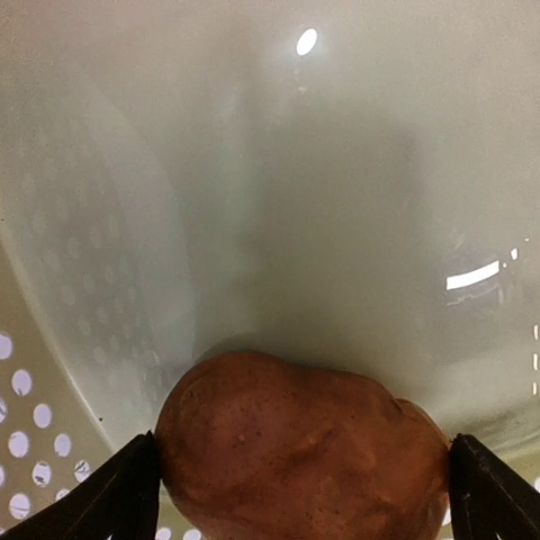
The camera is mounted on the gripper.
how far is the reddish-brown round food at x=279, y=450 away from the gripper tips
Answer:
The fingertips are 15 mm from the reddish-brown round food at x=279, y=450.
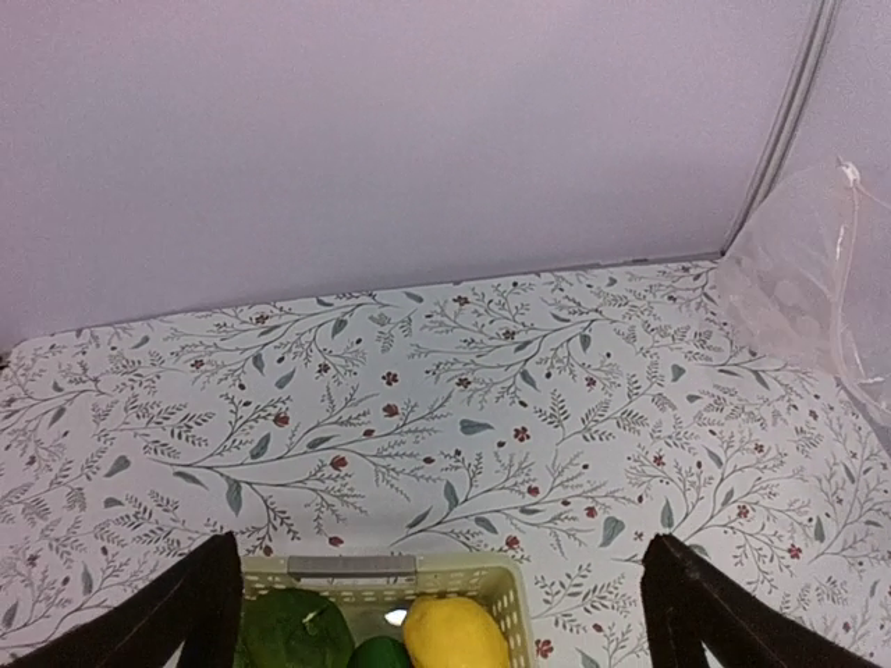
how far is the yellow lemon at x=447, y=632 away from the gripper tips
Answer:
The fingertips are 210 mm from the yellow lemon at x=447, y=632.
